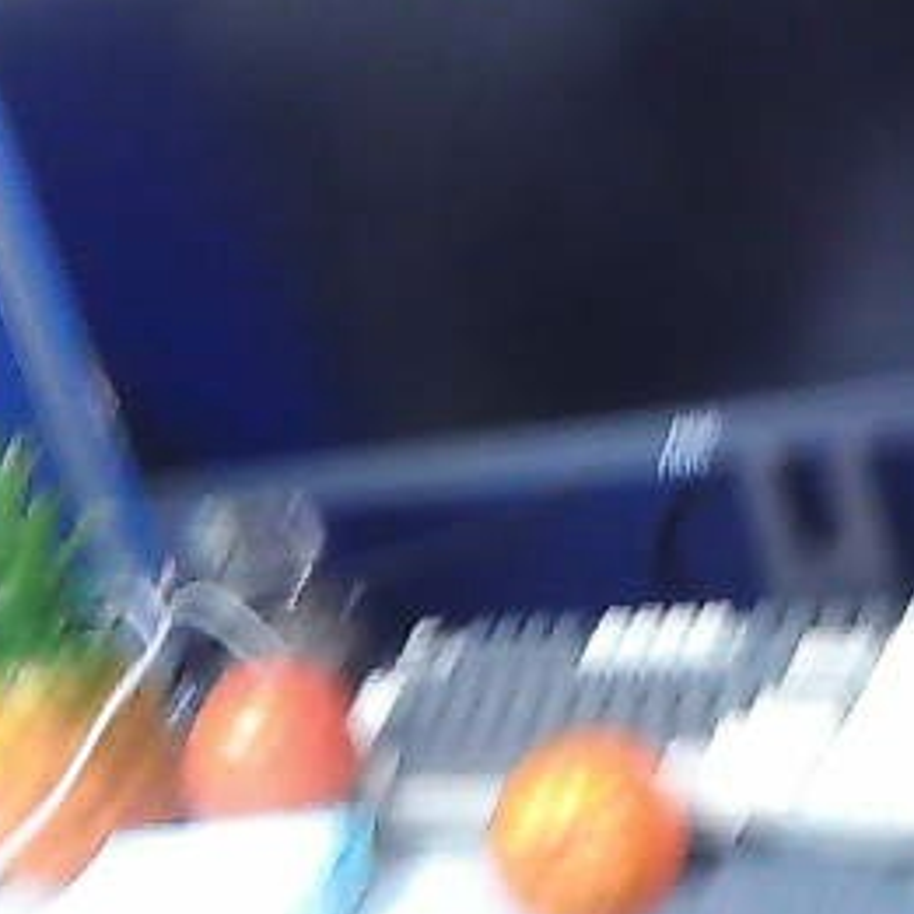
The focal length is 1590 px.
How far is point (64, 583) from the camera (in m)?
0.770
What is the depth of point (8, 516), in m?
0.750
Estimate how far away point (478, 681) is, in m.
0.785
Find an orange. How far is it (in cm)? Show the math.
Pixel: (586, 835)
Opposite edges: (501, 875), (667, 792)
Span in pixels = sqrt((667 - 501)^2 + (875 - 792)^2) = 186 px
Actual span: about 6.9 cm
Depth = focal length * actual span / span in pixels = 1590 * 6.9 / 186 = 59.0 cm
